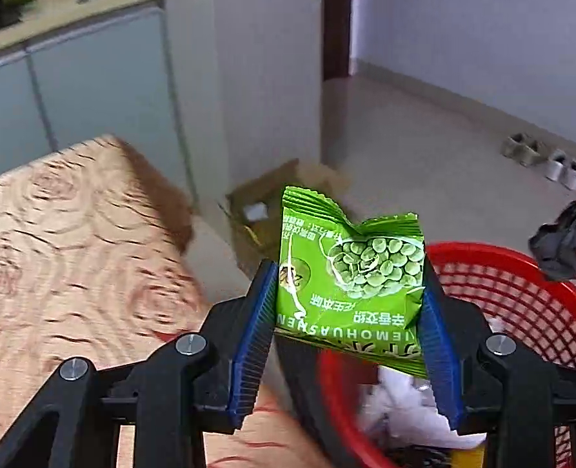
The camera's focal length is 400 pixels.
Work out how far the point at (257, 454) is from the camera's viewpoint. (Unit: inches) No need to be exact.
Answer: Roughly 7 in
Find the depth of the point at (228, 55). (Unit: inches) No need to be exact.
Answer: Roughly 32 in
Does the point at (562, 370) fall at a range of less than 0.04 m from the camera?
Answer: No
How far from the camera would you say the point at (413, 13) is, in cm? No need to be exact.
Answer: Roughly 179 cm
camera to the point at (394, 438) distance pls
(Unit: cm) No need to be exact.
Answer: Roughly 28 cm
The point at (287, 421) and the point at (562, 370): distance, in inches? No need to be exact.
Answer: Roughly 6 in
